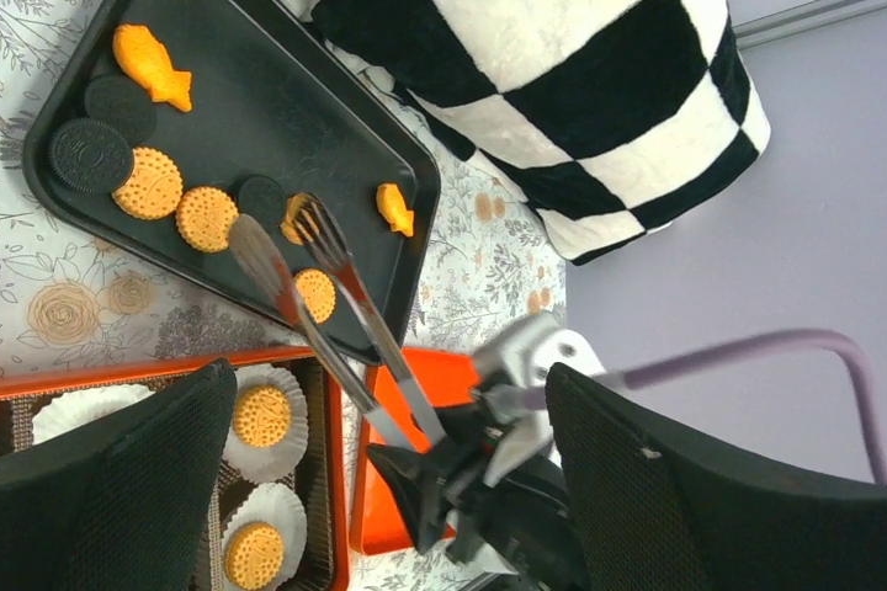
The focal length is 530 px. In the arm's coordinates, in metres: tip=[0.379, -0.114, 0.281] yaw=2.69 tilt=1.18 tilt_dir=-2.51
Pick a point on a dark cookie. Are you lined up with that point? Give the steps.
Dark cookie: pixel (90, 153)
Spot straight below the gripper: (67, 355)
Error right in the picture ≈ -0.001 m
Error up in the picture ≈ 0.124 m
Picture right, in the arm's axes = (cos(yaw), sin(yaw)) = (cos(2.69), sin(2.69)) = (-0.900, 0.436)
Picture up, in the arm's axes = (-sin(yaw), cos(yaw)) = (-0.436, -0.900)
Move = error right × picture right + error up × picture up = -0.001 × (-0.900, 0.436) + 0.124 × (-0.436, -0.900) = (-0.053, -0.112) m
New position = tip + move = (0.379, -0.114) + (-0.053, -0.112) = (0.326, -0.226) m
Distance to move = √((-0.053)² + (-0.112)²) = 0.124 m
Lined up (within 0.02 m)? 0.124 ≥ 0.02, so no
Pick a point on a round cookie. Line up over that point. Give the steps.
Round cookie: pixel (148, 196)
Spot straight below the gripper: (67, 355)
Error right in the picture ≈ 0.038 m
Error up in the picture ≈ 0.106 m
Picture right, in the arm's axes = (cos(yaw), sin(yaw)) = (cos(2.69), sin(2.69)) = (-0.900, 0.436)
Picture up, in the arm's axes = (-sin(yaw), cos(yaw)) = (-0.436, -0.900)
Move = error right × picture right + error up × picture up = 0.038 × (-0.900, 0.436) + 0.106 × (-0.436, -0.900) = (-0.080, -0.079) m
New position = tip + move = (0.379, -0.114) + (-0.080, -0.079) = (0.299, -0.193) m
Distance to move = √((-0.080)² + (-0.079)²) = 0.112 m
Lined up before the move (within 0.02 m)? 0.112 ≥ 0.02, so no
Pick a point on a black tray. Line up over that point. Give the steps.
Black tray: pixel (286, 122)
Spot straight below the gripper: (67, 355)
Error right in the picture ≈ 0.155 m
Error up in the picture ≈ 0.198 m
Picture right, in the arm's axes = (cos(yaw), sin(yaw)) = (cos(2.69), sin(2.69)) = (-0.900, 0.436)
Picture up, in the arm's axes = (-sin(yaw), cos(yaw)) = (-0.436, -0.900)
Move = error right × picture right + error up × picture up = 0.155 × (-0.900, 0.436) + 0.198 × (-0.436, -0.900) = (-0.226, -0.111) m
New position = tip + move = (0.379, -0.114) + (-0.226, -0.111) = (0.153, -0.225) m
Distance to move = √((-0.226)² + (-0.111)²) = 0.252 m
Lined up before the move (within 0.02 m)? 0.252 ≥ 0.02, so no
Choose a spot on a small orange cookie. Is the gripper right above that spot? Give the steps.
Small orange cookie: pixel (206, 214)
Spot straight below the gripper: (67, 355)
Error right in the picture ≈ 0.082 m
Error up in the picture ≈ 0.103 m
Picture right, in the arm's axes = (cos(yaw), sin(yaw)) = (cos(2.69), sin(2.69)) = (-0.900, 0.436)
Picture up, in the arm's axes = (-sin(yaw), cos(yaw)) = (-0.436, -0.900)
Move = error right × picture right + error up × picture up = 0.082 × (-0.900, 0.436) + 0.103 × (-0.436, -0.900) = (-0.119, -0.057) m
New position = tip + move = (0.379, -0.114) + (-0.119, -0.057) = (0.260, -0.171) m
Distance to move = √((-0.119)² + (-0.057)²) = 0.132 m
Lined up (within 0.02 m)? 0.132 ≥ 0.02, so no
